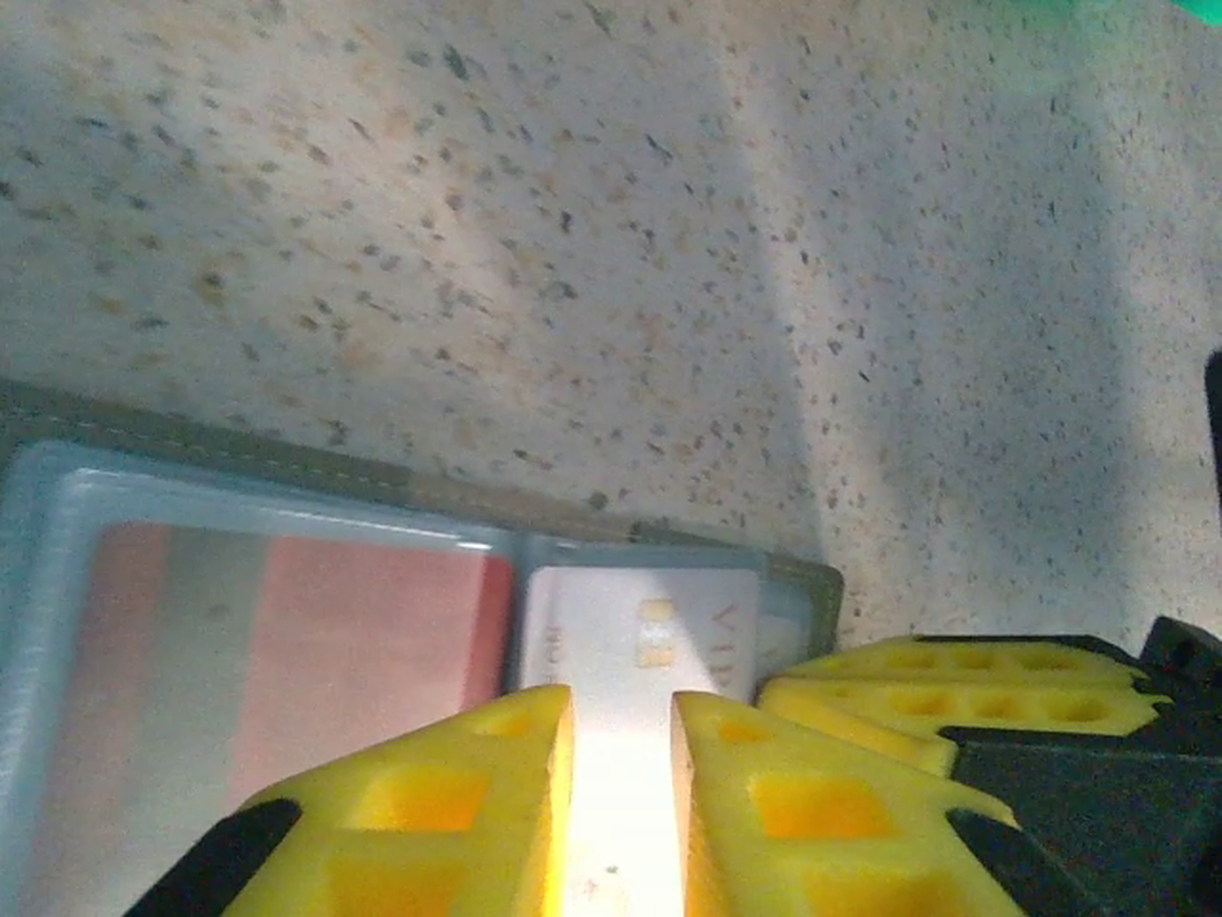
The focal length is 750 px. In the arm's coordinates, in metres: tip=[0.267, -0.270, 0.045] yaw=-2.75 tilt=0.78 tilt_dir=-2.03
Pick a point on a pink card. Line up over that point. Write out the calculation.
Pink card: pixel (367, 631)
Where the gripper would land: (526, 684)
Offset right in the picture ≈ -0.023 m
Offset up in the picture ≈ 0.010 m
Picture right, in the arm's axes = (cos(yaw), sin(yaw)) = (cos(-2.75), sin(-2.75)) = (-0.924, -0.382)
Picture up, in the arm's axes = (-sin(yaw), cos(yaw)) = (0.382, -0.924)
Move = offset right × picture right + offset up × picture up = -0.023 × (-0.924, -0.382) + 0.010 × (0.382, -0.924) = (0.025, 0.000) m
Target = tip + move = (0.267, -0.270) + (0.025, 0.000) = (0.292, -0.270) m
Length of the move = √(0.025² + 0.000²) = 0.025 m
Already lined up (within 0.02 m)? 0.025 ≥ 0.02, so no
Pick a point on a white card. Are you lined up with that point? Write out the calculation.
White card: pixel (642, 623)
Where the gripper would land: (526, 684)
Offset right in the picture ≈ 0.021 m
Offset up in the picture ≈ 0.007 m
Picture right, in the arm's axes = (cos(yaw), sin(yaw)) = (cos(-2.75), sin(-2.75)) = (-0.924, -0.382)
Picture up, in the arm's axes = (-sin(yaw), cos(yaw)) = (0.382, -0.924)
Move = offset right × picture right + offset up × picture up = 0.021 × (-0.924, -0.382) + 0.007 × (0.382, -0.924) = (-0.017, -0.014) m
Target = tip + move = (0.267, -0.270) + (-0.017, -0.014) = (0.250, -0.284) m
Length of the move = √((-0.017)² + (-0.014)²) = 0.022 m
Lined up (within 0.02 m)? 0.022 ≥ 0.02, so no
